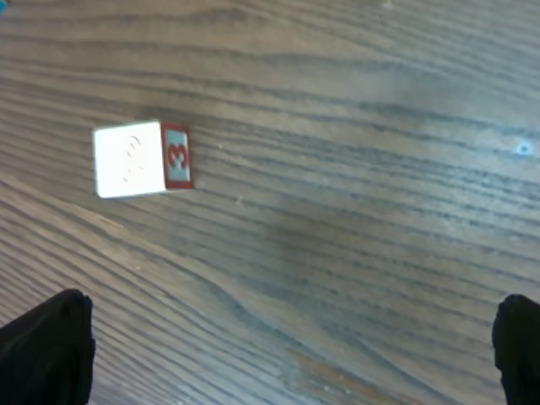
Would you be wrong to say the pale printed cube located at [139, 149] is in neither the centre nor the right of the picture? No.
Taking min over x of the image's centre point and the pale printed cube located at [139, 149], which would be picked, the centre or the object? The object.
